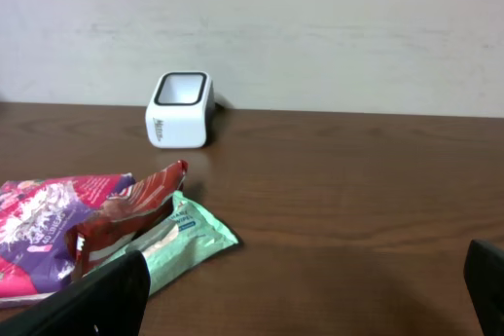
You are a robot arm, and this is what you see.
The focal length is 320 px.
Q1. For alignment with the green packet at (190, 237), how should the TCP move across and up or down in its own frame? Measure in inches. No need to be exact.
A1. 4 inches to the left, 4 inches down.

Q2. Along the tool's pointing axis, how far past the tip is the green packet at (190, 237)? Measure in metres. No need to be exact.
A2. Approximately 0.15 metres.

